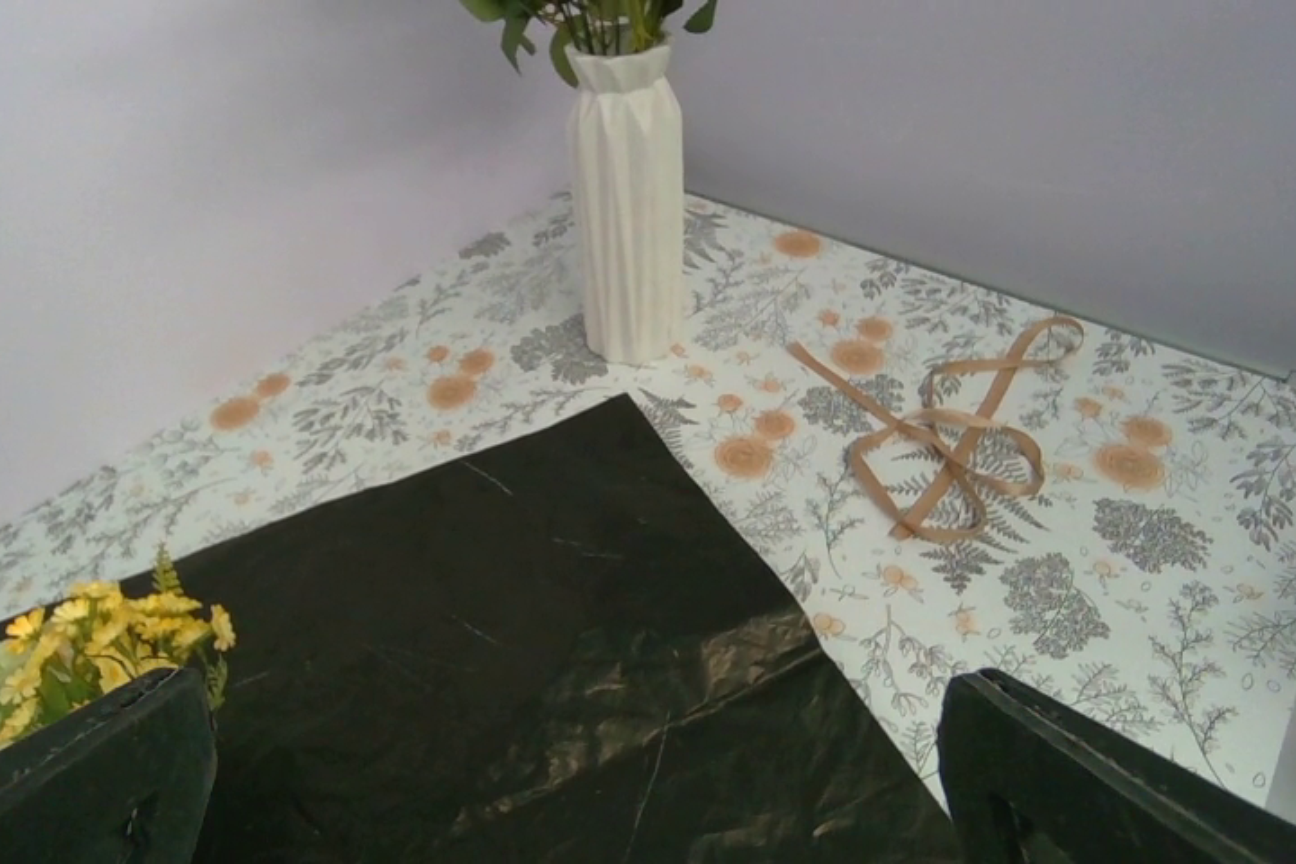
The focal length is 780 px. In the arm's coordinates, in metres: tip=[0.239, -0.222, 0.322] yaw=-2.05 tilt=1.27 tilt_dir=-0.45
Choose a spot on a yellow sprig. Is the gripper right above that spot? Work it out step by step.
Yellow sprig: at (121, 630)
Going straight down, the gripper lands: below the picture
Offset right in the picture ≈ -0.235 m
Offset up in the picture ≈ 0.156 m
Picture right, in the arm's axes = (cos(yaw), sin(yaw)) = (cos(-2.05), sin(-2.05)) = (-0.461, -0.887)
Picture up, in the arm's axes = (-sin(yaw), cos(yaw)) = (0.887, -0.461)
Move = offset right * picture right + offset up * picture up = -0.235 * (-0.461, -0.887) + 0.156 * (0.887, -0.461) = (0.247, 0.137) m
New position = tip + move = (0.239, -0.222) + (0.247, 0.137) = (0.486, -0.085) m
Distance to move = sqrt(0.247^2 + 0.137^2) = 0.282 m
Lined up (within 0.02 m)? 0.282 >= 0.02, so no
